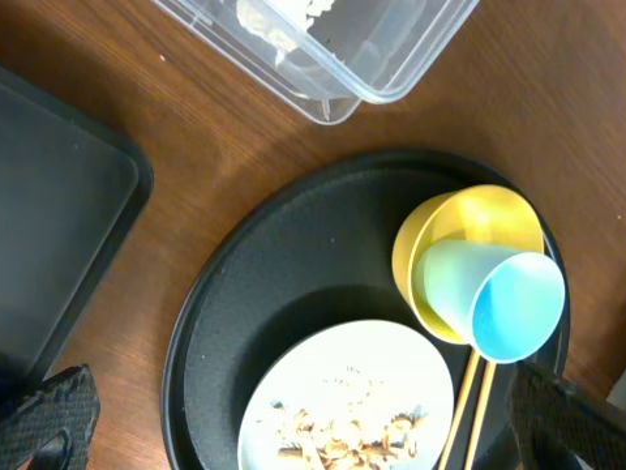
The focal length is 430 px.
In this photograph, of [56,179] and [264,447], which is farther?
[264,447]

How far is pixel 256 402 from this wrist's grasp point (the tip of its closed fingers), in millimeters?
245

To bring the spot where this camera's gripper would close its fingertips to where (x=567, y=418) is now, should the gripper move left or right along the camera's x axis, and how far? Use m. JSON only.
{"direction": "right", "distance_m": 0.048}

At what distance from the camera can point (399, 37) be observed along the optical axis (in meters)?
0.311

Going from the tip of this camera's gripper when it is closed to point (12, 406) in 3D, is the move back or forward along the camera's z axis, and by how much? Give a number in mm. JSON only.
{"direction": "back", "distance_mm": 24}

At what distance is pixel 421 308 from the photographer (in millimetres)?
329

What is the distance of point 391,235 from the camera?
0.340 meters

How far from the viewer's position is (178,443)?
304mm

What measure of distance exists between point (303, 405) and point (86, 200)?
218 mm

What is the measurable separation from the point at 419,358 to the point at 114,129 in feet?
0.938

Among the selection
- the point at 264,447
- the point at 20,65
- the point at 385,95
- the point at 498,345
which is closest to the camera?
the point at 385,95

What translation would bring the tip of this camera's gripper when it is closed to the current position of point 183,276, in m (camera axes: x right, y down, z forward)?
(-0.088, -0.005, 0.199)

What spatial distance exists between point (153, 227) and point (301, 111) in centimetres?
12.9

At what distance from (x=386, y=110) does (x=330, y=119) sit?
49mm

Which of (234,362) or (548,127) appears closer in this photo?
(234,362)

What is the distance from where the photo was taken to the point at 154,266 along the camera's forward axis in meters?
0.286

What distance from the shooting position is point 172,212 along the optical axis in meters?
0.284

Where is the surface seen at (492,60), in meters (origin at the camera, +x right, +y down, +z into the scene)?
(0.146, -0.142, 0.345)

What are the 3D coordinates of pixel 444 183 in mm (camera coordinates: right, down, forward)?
(106, -42, 346)

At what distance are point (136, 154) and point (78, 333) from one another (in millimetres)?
125

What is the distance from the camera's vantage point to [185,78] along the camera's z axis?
272 mm

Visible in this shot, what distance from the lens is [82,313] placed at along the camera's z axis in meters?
0.270

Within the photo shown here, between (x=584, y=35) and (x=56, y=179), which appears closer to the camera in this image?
(x=56, y=179)

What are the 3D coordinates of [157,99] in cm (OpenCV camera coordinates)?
(-10.0, -8.6, 26.8)

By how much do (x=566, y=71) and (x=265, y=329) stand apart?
1.116 ft

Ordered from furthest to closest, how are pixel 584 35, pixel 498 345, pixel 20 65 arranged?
1. pixel 584 35
2. pixel 498 345
3. pixel 20 65

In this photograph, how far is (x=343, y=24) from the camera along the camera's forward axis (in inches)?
11.57
